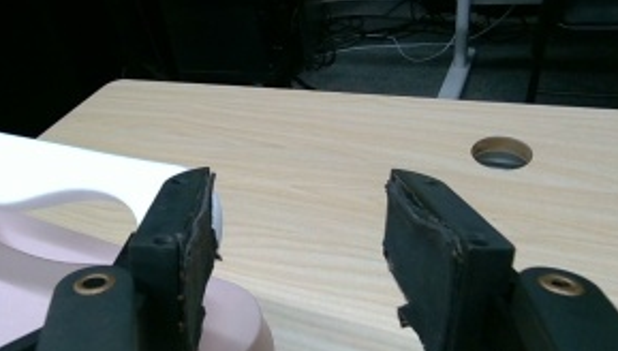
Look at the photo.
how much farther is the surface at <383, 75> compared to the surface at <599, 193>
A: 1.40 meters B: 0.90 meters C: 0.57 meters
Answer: A
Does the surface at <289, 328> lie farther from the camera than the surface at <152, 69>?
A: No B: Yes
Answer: A
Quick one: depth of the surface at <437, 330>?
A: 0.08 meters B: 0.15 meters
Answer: A
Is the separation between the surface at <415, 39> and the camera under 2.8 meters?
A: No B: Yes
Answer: B
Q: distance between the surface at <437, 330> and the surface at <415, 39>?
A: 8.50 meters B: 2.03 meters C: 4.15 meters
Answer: B
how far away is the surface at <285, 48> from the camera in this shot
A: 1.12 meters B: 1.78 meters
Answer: B
